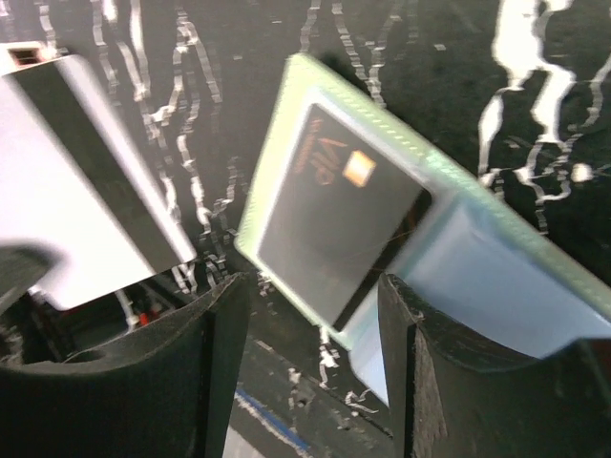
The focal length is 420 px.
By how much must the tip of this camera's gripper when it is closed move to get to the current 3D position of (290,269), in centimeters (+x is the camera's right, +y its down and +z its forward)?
(-0.9, -0.1, 3.7)

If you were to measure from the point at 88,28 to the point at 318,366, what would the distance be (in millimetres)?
243

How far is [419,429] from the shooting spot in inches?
3.00

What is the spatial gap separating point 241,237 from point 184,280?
10.5 cm

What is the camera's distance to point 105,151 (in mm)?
130

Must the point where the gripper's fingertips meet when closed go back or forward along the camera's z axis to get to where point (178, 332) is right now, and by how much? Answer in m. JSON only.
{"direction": "back", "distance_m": 0.060}

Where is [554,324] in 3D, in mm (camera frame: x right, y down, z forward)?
(69, 27, 110)

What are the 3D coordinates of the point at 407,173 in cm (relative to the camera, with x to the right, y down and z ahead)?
(3.2, -1.8, 12.9)

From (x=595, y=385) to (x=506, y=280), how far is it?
9.2 cm

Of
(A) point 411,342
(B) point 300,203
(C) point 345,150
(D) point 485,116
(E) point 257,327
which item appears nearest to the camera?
(A) point 411,342

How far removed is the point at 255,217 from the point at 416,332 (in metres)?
0.118

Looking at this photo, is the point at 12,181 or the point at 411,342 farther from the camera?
the point at 12,181

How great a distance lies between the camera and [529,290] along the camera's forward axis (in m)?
0.112

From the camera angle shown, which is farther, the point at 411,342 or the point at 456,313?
the point at 456,313

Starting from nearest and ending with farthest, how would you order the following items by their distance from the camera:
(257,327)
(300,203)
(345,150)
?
(345,150), (300,203), (257,327)

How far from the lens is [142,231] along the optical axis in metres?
0.151

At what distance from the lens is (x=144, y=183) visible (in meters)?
0.141

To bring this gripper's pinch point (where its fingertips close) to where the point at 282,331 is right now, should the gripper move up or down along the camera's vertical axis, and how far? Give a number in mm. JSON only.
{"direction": "down", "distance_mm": 38}

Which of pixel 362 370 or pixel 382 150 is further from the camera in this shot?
pixel 362 370

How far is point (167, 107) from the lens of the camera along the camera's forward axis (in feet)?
0.748

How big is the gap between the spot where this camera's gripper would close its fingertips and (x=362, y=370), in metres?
0.055

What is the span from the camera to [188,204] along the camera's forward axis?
0.828 feet

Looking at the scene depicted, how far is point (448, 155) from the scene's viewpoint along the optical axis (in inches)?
4.89

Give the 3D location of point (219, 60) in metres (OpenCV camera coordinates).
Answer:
(-0.038, -0.074, 0.184)

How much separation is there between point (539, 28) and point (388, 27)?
0.044 meters

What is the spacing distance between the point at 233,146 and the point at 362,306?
97mm

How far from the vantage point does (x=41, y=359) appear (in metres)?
0.318
